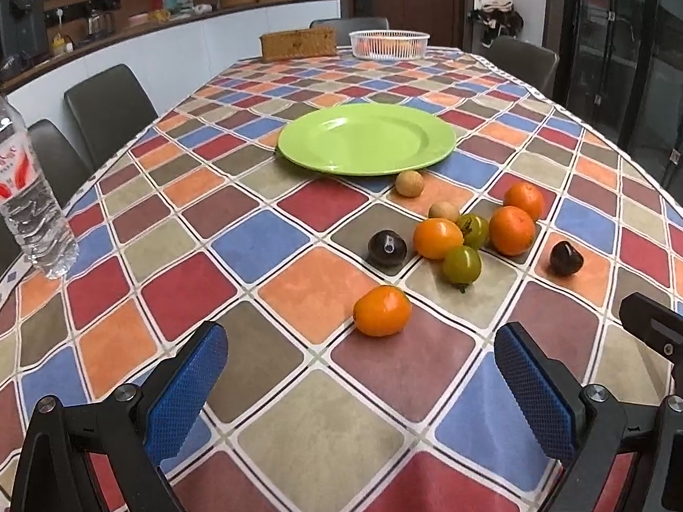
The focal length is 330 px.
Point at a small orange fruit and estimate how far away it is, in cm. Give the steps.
Location: (381, 312)
Opposite edges: (360, 330), (405, 294)
Apparent size = sqrt((405 - 360)^2 + (330 - 294)^2) = 58 px
Real size: about 3.5 cm
Distance from the camera = focal length * real size / apparent size = 330 * 3.5 / 58 = 19.9 cm
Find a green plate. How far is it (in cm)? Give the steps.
Location: (360, 139)
Opposite edges: (278, 139), (455, 139)
Apparent size = 455 - 278 = 177 px
Real size: about 21.8 cm
Distance from the camera = focal length * real size / apparent size = 330 * 21.8 / 177 = 40.6 cm
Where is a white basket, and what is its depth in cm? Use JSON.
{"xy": [378, 45], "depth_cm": 89.8}
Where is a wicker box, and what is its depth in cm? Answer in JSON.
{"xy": [316, 40], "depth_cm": 95.0}
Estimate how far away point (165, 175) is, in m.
0.38
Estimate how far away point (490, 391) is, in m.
0.17
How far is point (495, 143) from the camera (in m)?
0.42
